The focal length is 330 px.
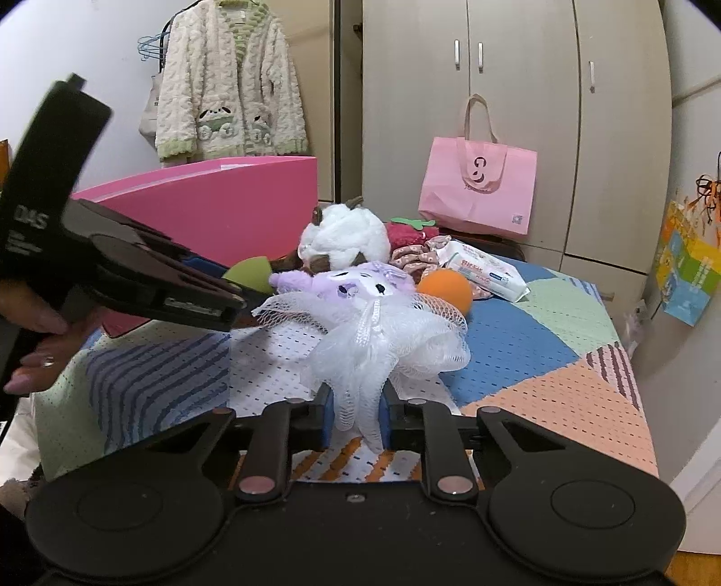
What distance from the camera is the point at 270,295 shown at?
22.3 centimetres

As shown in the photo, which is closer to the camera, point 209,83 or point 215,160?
point 215,160

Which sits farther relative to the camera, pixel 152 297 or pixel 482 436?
pixel 152 297

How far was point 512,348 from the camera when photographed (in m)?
0.220

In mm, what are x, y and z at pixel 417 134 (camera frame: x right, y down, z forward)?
(195, -557, 926)

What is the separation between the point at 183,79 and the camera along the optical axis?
712 millimetres

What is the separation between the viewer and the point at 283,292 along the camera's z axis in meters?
0.223

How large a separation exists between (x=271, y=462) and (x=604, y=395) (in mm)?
216

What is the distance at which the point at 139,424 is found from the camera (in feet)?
0.496

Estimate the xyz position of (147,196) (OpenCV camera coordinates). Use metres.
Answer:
(-0.159, -0.090, 0.211)

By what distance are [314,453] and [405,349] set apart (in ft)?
0.212

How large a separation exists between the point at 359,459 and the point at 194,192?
0.789ft

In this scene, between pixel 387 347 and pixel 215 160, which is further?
pixel 215 160

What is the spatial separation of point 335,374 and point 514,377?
126mm

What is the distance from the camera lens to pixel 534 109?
74.5 centimetres

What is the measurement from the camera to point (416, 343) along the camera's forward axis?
134 mm

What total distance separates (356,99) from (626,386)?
4.427 feet

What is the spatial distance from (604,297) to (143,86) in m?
2.048

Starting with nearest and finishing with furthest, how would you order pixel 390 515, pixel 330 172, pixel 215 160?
pixel 390 515 < pixel 215 160 < pixel 330 172

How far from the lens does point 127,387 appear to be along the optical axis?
0.170 metres

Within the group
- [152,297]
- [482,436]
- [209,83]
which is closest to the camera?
[482,436]

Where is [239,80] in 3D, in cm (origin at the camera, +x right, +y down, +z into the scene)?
(-37.9, -77.1, 86.8)

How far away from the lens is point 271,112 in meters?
1.010
